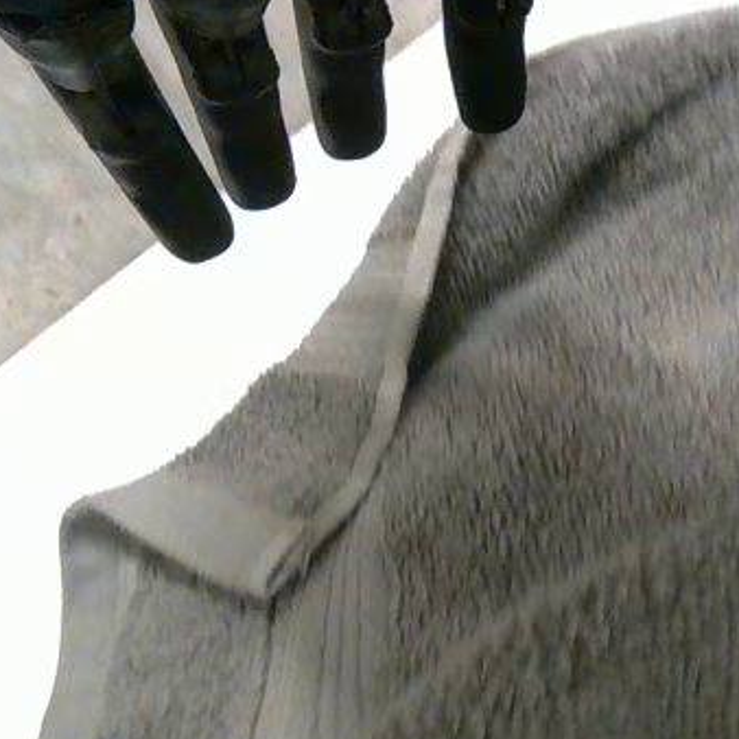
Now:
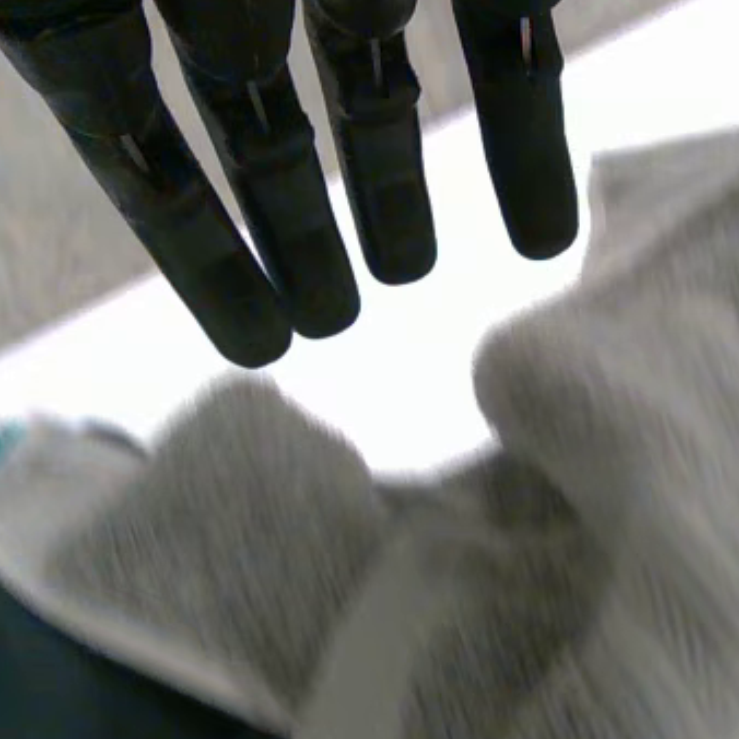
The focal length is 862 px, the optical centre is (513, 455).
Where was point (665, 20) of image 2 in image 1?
[419, 68]
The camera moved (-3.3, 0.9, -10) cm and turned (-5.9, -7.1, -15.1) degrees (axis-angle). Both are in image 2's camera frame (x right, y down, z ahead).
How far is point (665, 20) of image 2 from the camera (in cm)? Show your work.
Same point in image 1: (419, 68)
Lens distortion: small
Corrected for the turn = (419, 68) rotated by (5.9, 7.1, 15.1) degrees = (645, -42)
Shift in y = -42 − 20 = -62 px
Pixels from centre = -42 − 455 = -497 px
Depth = (focal length × move down − pixels from centre × move ahead) ÷ shift = (862 × 0.9 − (-497) × (-10)) ÷ (-62) = (775.8 − 4970) ÷ (-62) = -4194.2 ÷ (-62) = 67.6 cm
